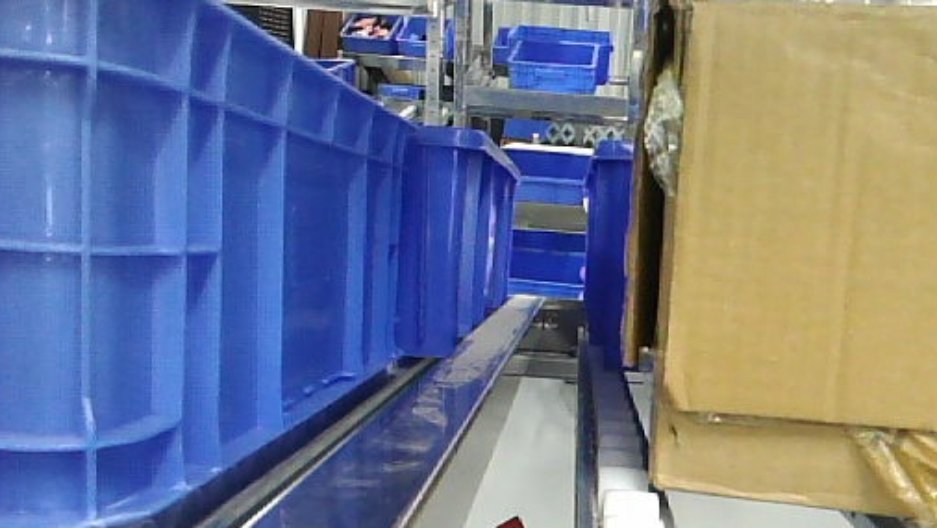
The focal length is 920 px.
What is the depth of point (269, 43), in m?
0.34
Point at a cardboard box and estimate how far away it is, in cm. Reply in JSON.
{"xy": [908, 215], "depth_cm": 34.1}
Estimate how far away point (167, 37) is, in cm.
26.9
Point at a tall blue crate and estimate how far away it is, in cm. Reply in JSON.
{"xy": [169, 234], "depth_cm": 28.3}
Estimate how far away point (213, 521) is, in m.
0.30
